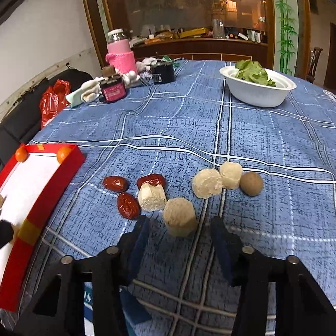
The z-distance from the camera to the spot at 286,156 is 155 mm.
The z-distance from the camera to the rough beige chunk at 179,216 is 118 mm.
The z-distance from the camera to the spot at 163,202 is 138 mm.
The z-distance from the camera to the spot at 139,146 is 206 mm.
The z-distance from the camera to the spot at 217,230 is 92 mm.
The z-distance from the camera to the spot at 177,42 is 866 mm.
